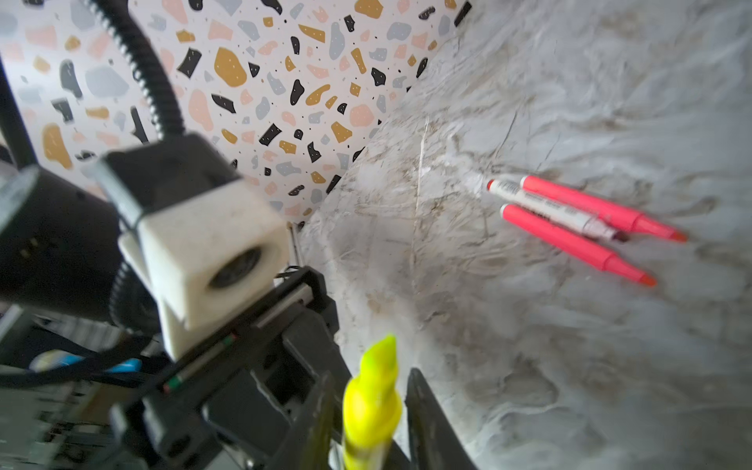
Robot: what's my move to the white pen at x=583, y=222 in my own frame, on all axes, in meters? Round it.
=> 0.17 m right, then 0.00 m up, then 0.12 m forward.
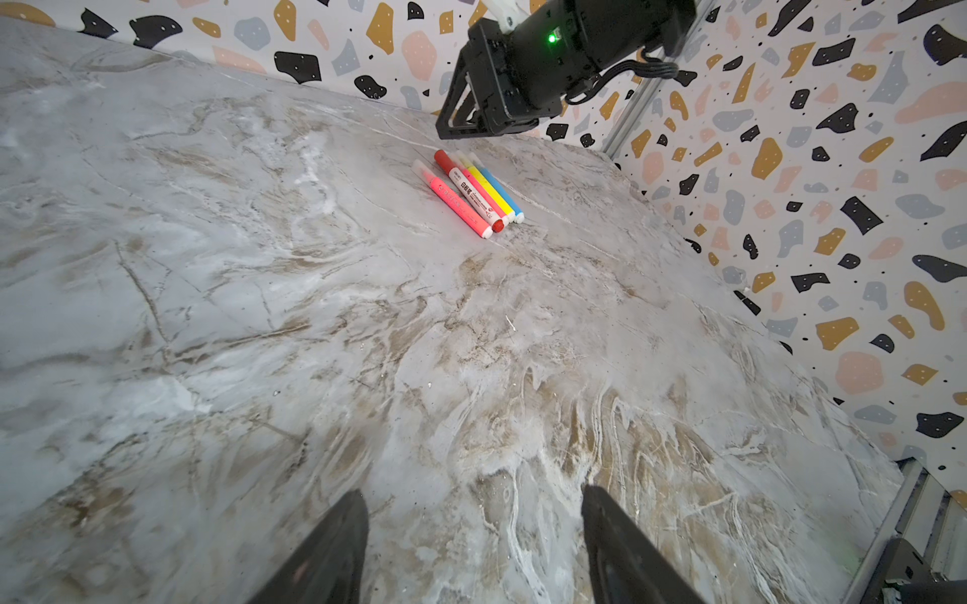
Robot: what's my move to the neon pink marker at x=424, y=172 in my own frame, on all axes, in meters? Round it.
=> 0.06 m left, then 0.05 m up, then 0.40 m forward.
